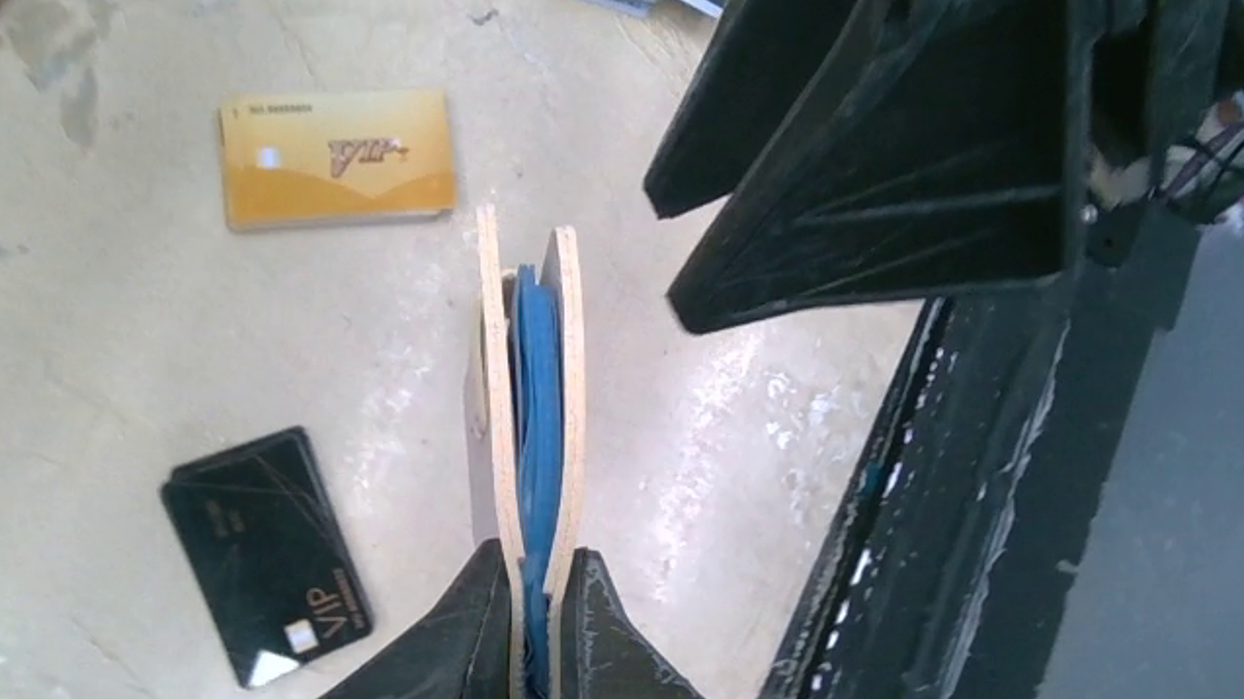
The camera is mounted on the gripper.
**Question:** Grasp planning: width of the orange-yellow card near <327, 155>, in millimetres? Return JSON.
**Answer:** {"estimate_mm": 54}

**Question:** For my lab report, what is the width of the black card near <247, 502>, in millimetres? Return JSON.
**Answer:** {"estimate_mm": 55}

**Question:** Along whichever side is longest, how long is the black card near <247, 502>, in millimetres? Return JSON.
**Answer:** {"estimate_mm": 88}

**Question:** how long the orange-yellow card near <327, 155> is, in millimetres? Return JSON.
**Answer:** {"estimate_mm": 93}

